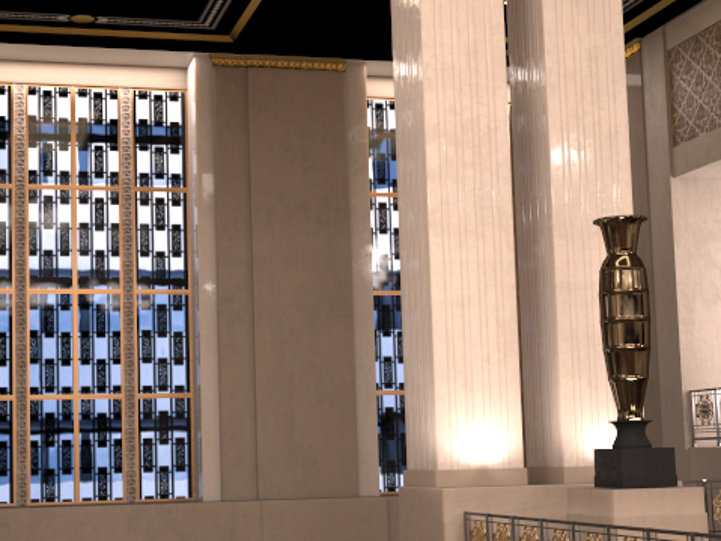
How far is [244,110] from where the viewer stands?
670 inches

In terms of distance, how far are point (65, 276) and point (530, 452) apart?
25.7 ft

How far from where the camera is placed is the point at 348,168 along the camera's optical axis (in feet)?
56.7

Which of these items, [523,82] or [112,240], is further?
[112,240]

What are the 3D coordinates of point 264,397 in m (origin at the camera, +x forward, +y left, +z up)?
(16.52, 1.21, -1.59)

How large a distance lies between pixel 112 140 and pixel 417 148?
7.54 meters

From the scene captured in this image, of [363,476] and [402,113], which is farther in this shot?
[363,476]

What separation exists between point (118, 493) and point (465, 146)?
26.5 ft

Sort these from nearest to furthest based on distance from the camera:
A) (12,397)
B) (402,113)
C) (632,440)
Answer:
(632,440), (402,113), (12,397)

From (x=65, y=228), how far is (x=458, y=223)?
7828mm

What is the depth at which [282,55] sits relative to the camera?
1714cm

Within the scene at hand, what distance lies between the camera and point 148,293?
16.9 m

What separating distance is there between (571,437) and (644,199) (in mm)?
7215

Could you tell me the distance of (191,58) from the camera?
17.1 m

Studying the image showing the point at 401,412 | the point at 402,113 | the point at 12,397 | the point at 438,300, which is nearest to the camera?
the point at 438,300

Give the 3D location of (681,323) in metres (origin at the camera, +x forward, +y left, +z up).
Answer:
(16.22, -3.82, -0.64)

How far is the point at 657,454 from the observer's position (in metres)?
8.93

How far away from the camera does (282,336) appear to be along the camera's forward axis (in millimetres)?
16699

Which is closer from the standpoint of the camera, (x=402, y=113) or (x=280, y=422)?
(x=402, y=113)

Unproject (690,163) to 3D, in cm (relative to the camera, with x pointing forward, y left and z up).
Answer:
(1612, -388, 125)

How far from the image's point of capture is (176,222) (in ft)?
56.4

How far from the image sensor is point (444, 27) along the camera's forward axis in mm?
10531

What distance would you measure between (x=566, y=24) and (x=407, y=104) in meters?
1.42
